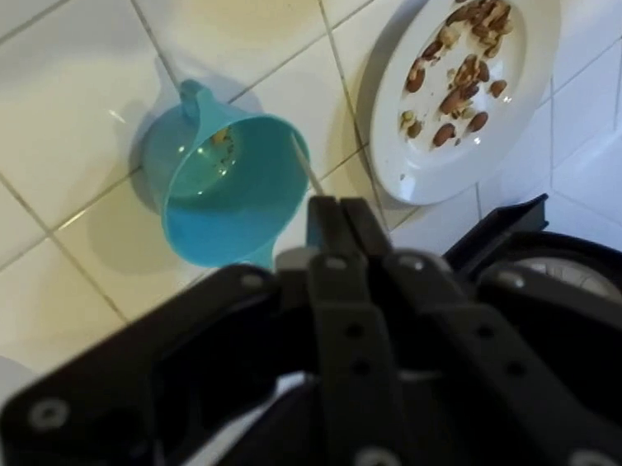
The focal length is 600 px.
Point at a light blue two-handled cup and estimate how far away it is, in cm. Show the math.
Pixel: (220, 162)
Edges: (143, 149), (293, 216)
Span in the image = √((293 - 143)² + (216 - 149)²) = 164 px
Real span ≈ 10.0 cm
Depth = focal length × real span / span in the image = 600 × 10.0 / 164 = 36.6 cm
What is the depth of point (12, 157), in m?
0.33
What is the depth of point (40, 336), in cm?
38.9
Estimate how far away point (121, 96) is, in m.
0.34
